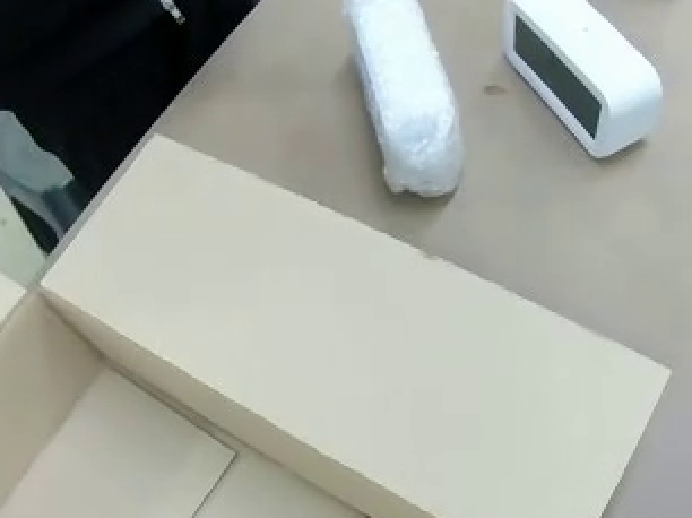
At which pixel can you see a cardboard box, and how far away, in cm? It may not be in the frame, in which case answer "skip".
329,367, 41.3 cm
